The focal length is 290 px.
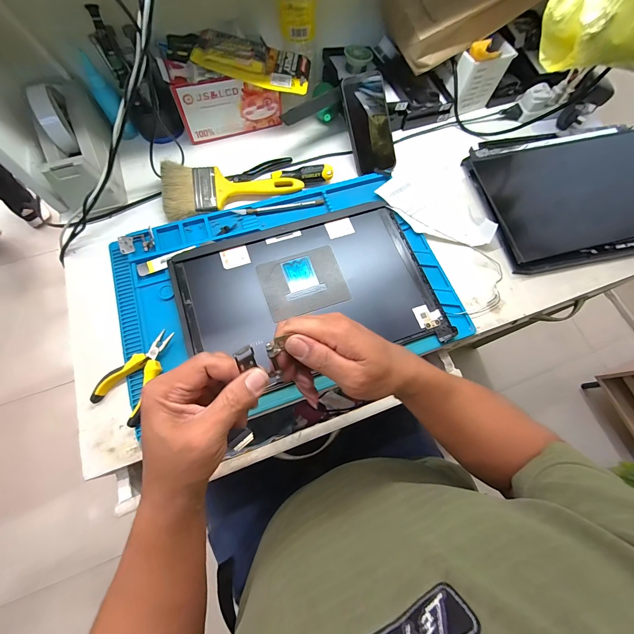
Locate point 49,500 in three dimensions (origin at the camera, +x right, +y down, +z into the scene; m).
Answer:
(-0.965, 0.661, 1.053)

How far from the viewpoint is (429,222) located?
55.2 cm

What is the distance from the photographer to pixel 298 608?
22.5cm

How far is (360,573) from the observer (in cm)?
23.7

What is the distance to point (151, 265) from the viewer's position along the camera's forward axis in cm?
43.2

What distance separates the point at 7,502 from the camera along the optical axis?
101.8 centimetres

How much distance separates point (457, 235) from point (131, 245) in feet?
1.734

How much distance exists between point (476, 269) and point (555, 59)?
0.878 ft

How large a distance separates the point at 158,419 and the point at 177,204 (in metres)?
0.362

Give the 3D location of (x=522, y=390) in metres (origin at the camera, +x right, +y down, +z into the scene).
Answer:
(0.860, 0.308, 1.219)

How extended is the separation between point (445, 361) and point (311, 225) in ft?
0.976

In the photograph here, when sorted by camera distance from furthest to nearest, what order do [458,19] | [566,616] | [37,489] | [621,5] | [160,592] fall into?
[37,489] > [458,19] > [621,5] > [160,592] > [566,616]

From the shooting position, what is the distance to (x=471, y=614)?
17.9 centimetres

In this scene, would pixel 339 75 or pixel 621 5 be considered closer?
pixel 621 5

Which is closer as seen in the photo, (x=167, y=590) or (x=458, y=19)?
(x=167, y=590)

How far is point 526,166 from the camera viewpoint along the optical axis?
1.884 feet

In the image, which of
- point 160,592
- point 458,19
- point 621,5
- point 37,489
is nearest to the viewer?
point 160,592

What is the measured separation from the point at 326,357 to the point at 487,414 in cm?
20.5

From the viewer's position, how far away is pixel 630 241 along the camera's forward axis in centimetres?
47.2

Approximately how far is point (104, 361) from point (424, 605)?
17.32 inches

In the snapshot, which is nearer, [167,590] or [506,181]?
[167,590]

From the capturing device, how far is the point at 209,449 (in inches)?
8.65

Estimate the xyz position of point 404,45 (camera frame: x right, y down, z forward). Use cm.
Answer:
(15.3, -47.3, 50.8)
